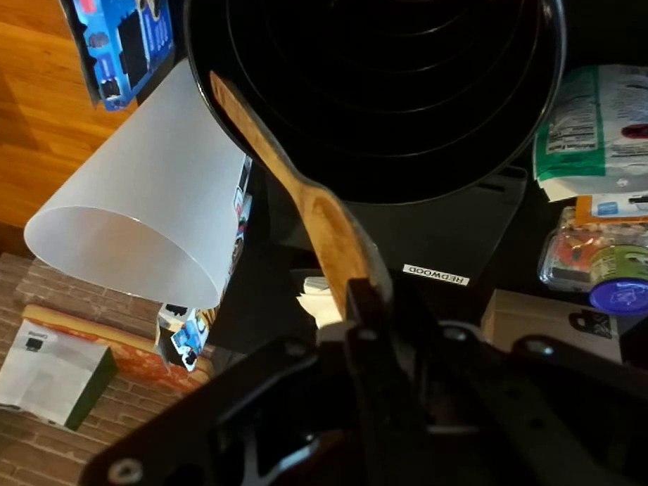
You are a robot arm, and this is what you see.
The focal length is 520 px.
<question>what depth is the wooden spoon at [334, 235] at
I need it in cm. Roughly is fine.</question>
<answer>~19 cm</answer>
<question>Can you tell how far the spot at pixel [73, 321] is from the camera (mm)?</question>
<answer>~2914 mm</answer>
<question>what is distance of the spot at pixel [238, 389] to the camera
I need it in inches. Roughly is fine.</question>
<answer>~4 in</answer>
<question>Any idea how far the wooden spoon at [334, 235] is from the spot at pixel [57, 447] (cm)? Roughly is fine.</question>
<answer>~332 cm</answer>
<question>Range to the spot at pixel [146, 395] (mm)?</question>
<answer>~3108 mm</answer>
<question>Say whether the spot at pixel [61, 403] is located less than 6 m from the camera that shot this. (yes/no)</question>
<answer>Yes</answer>
